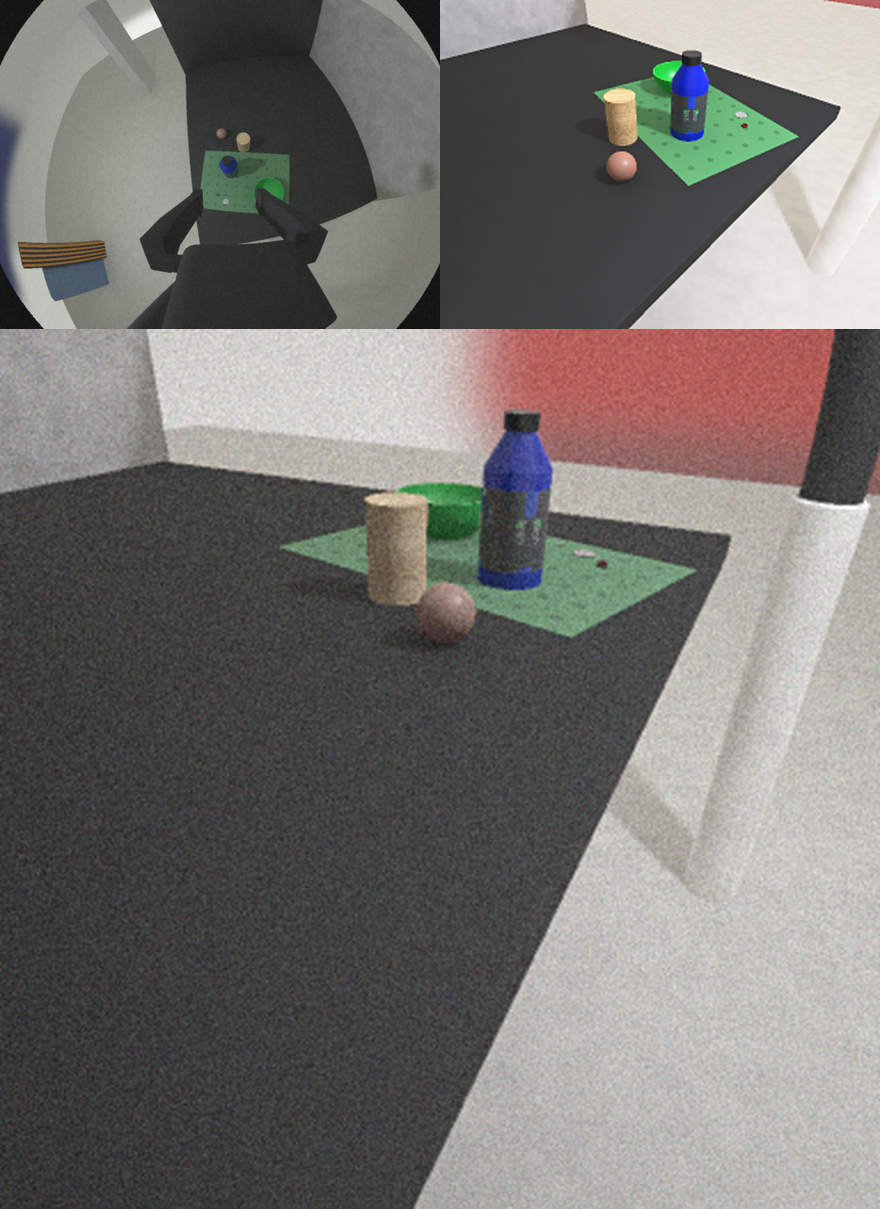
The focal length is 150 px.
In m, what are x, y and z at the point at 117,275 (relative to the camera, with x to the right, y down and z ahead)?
(-1.170, 1.273, 1.098)

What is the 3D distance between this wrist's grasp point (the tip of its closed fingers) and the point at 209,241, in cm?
43.6

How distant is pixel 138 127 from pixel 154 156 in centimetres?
50.4

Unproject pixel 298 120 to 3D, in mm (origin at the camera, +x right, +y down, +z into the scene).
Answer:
(356, -200, 594)

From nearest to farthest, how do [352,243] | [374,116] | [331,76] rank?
[374,116] → [331,76] → [352,243]

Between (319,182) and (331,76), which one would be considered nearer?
(319,182)

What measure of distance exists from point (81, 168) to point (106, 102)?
1184 millimetres

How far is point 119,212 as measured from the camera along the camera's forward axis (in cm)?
130.0

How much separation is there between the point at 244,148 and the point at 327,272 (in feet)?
4.44

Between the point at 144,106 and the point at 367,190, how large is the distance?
220.3 centimetres

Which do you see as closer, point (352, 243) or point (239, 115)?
point (239, 115)

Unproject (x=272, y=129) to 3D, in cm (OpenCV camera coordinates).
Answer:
(22.1, -14.8, 60.3)

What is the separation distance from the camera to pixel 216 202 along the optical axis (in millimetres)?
558

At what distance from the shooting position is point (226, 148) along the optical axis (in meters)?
0.61

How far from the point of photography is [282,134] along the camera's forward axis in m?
0.59

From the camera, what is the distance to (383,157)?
0.37 m

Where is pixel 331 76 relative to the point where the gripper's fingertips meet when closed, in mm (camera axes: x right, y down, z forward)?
(634, -553, 426)

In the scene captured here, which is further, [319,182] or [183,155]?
[183,155]

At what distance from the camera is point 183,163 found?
1322mm

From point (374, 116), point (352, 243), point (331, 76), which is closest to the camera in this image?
point (374, 116)

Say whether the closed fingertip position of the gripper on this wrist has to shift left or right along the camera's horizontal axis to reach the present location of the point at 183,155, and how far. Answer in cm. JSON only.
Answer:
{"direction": "left", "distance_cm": 34.8}

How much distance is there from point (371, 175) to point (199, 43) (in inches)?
43.84

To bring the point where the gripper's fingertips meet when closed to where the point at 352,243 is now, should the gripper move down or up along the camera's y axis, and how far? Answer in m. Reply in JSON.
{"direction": "down", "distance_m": 0.683}

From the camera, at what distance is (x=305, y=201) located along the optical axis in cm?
50.0

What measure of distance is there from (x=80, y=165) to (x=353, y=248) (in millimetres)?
3608

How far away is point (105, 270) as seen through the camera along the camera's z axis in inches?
43.56

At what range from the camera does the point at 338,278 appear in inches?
30.47
